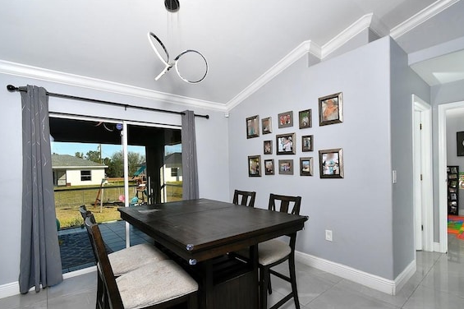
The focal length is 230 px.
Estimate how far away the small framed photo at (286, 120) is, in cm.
314.1
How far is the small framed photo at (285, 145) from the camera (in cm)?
315.8
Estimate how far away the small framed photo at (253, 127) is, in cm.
369.5
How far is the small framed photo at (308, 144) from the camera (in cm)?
287.3
